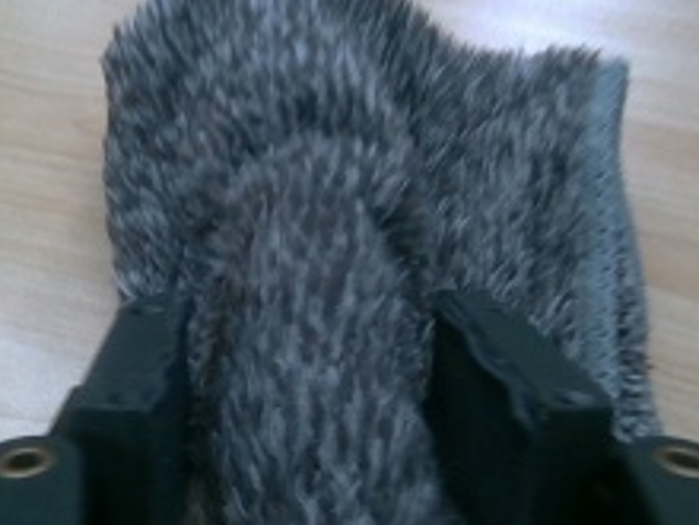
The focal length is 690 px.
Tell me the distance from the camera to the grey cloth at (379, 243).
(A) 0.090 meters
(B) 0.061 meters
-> A
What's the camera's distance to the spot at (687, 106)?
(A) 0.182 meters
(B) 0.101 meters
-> A
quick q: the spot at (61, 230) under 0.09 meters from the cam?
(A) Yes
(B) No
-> B
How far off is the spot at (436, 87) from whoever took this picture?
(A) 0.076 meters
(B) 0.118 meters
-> B
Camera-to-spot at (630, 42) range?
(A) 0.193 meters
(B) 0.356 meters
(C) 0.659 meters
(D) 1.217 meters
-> A
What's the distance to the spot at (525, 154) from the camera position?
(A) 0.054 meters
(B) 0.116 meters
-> B
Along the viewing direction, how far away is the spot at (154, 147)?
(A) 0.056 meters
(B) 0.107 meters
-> B
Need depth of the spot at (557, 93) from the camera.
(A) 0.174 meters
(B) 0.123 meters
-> B
